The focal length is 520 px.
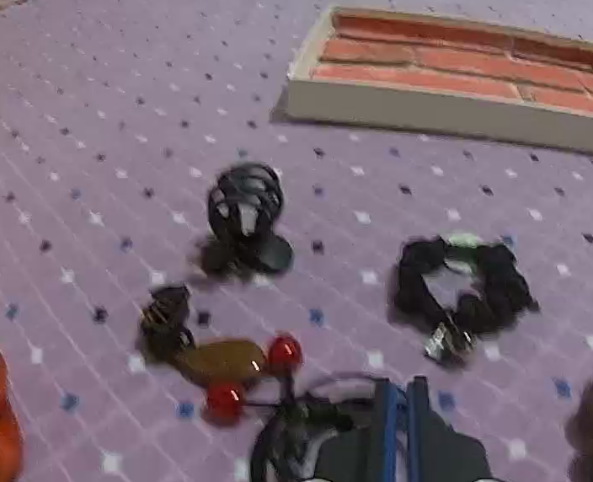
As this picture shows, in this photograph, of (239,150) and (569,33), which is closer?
(239,150)

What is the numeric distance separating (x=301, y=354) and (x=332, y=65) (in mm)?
352

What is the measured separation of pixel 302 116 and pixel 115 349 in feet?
0.78

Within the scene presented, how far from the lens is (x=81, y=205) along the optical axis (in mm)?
315

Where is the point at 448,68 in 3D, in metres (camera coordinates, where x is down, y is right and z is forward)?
(-0.176, 0.148, 0.488)

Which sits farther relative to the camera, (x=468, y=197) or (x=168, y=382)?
(x=468, y=197)

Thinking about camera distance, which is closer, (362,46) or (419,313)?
(419,313)

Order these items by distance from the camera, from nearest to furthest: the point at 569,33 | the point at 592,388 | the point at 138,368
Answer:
the point at 592,388
the point at 138,368
the point at 569,33

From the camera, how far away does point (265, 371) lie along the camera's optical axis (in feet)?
0.69

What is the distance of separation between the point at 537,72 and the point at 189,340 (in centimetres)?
47.1

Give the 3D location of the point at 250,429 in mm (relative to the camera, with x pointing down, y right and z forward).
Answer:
(73, -20, 194)

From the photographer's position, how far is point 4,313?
24.3 centimetres

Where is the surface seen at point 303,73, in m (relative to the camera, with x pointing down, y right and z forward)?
(-0.141, 0.003, 0.426)

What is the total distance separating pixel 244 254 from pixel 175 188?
9.2cm

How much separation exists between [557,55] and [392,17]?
201 millimetres

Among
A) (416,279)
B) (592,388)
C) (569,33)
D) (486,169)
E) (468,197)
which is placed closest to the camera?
(592,388)

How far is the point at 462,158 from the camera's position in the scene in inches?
13.79

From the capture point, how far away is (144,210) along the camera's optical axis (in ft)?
1.01

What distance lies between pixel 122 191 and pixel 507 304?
24.2 centimetres

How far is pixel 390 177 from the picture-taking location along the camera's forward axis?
0.33 m

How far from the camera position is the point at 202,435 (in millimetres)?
192

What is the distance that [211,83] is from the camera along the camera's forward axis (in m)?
0.47

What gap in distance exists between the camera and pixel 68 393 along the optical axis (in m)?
0.21
